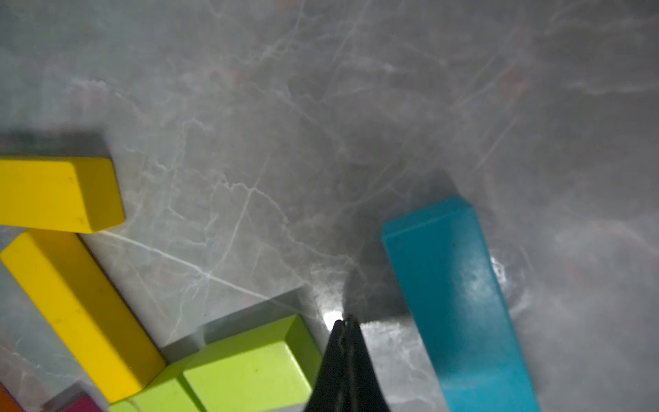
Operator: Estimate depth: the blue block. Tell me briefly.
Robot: Depth: 7.5 cm.
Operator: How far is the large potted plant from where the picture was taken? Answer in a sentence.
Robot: I can't find the large potted plant in this picture.
